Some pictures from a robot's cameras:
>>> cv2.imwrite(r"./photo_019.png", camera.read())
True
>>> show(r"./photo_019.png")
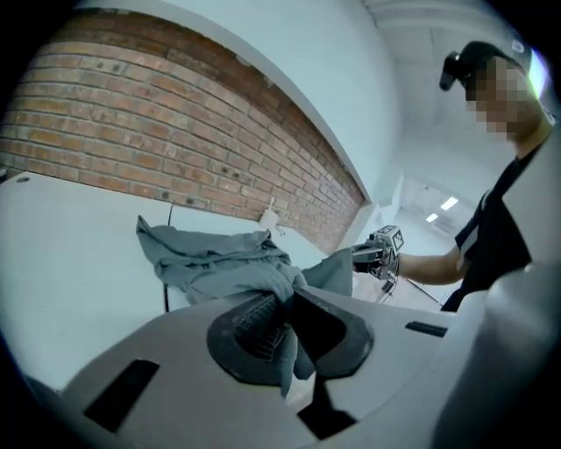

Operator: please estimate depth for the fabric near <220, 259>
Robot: 0.324 metres
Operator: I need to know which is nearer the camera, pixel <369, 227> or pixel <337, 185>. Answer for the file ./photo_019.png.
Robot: pixel <337, 185>
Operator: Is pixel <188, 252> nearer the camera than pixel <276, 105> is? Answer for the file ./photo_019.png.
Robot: yep
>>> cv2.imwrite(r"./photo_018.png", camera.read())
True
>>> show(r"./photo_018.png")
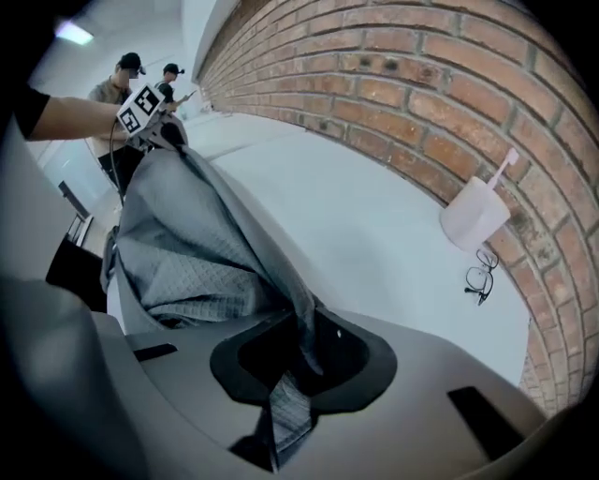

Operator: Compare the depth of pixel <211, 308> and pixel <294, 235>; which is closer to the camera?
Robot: pixel <211, 308>
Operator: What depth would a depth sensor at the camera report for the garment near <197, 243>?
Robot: 0.128 metres
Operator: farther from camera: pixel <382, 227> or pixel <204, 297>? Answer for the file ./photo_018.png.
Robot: pixel <382, 227>
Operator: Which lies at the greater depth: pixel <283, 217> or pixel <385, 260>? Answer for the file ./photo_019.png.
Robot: pixel <283, 217>
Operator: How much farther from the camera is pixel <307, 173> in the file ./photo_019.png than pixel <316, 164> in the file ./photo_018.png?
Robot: 0.595 metres
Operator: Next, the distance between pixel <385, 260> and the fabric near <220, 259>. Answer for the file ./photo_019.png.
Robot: 0.460 metres
